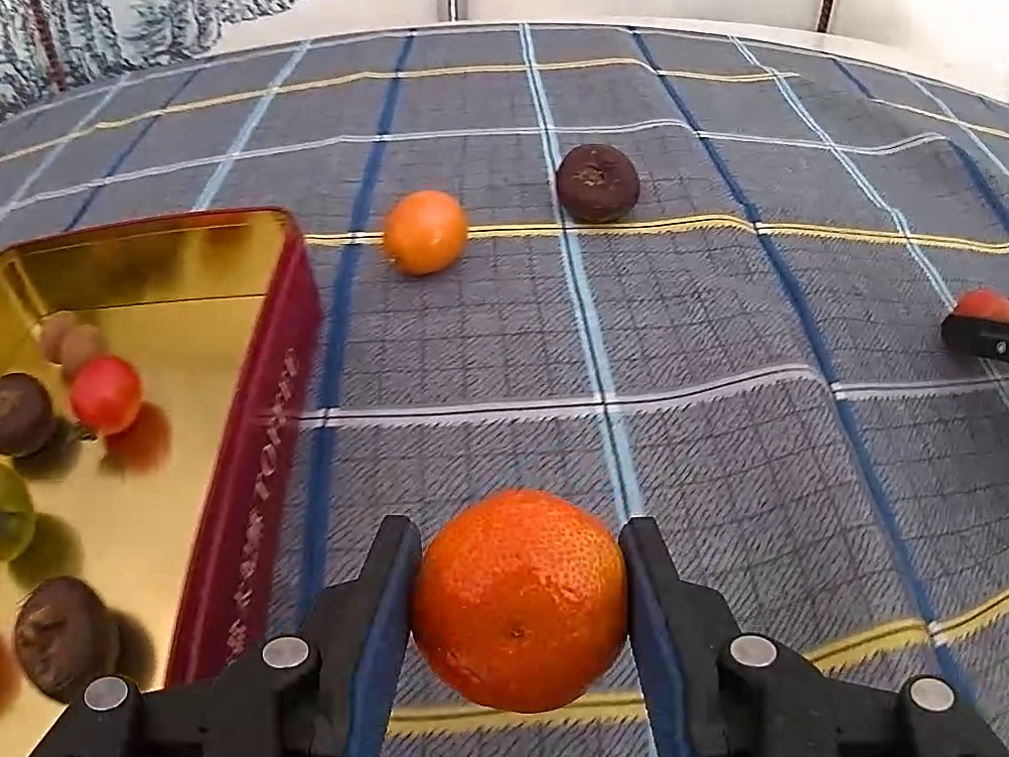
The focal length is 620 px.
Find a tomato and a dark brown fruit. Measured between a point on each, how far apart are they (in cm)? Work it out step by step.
Tomato: pixel (986, 303), depth ≈ 23.3 cm
Dark brown fruit: pixel (595, 182), depth ≈ 28.8 cm
Gap in the image plane ≈ 19.4 cm
Depth gap = 28.8 − 23.3 = 5.5 cm
Total distance = √(gap in the image plane² + depth gap²) = √(19.4² + 5.5²) = 20.2 cm
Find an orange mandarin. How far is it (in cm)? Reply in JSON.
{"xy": [521, 599], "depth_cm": 9.0}
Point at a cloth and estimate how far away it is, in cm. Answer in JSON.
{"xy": [726, 397], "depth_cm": 22.4}
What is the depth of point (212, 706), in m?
0.061
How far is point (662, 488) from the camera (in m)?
0.203
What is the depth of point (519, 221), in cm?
29.9
